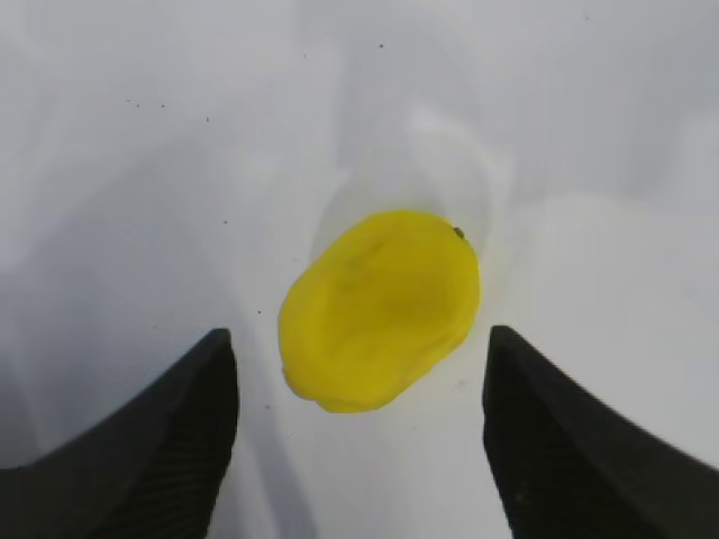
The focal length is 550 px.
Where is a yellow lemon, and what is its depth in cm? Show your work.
Location: (385, 303)
Opposite edges: (290, 385), (463, 236)
Span in pixels = sqrt((463 - 290)^2 + (385 - 236)^2) = 228 px
Physical span ≈ 6.8 cm
Depth = focal length * physical span / span in pixels = 550 * 6.8 / 228 = 16.4 cm
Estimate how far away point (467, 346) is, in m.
0.180
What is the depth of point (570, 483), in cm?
7.5
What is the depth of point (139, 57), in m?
0.207
